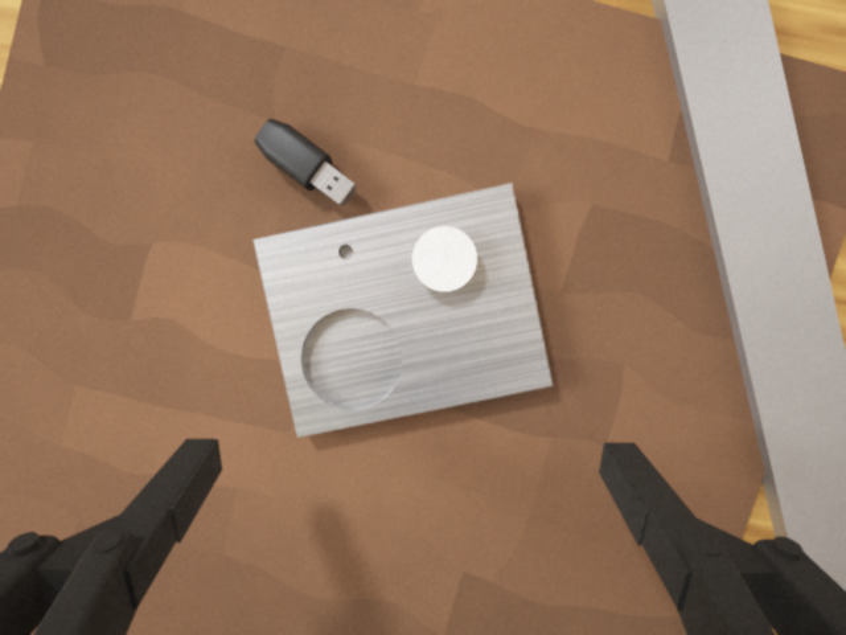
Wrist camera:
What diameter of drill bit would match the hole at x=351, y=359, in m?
0.03

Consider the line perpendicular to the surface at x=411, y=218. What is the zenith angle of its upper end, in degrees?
0

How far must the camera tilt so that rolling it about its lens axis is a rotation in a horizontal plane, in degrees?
3

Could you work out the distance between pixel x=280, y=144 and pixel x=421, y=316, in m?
0.07

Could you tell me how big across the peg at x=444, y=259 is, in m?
0.02

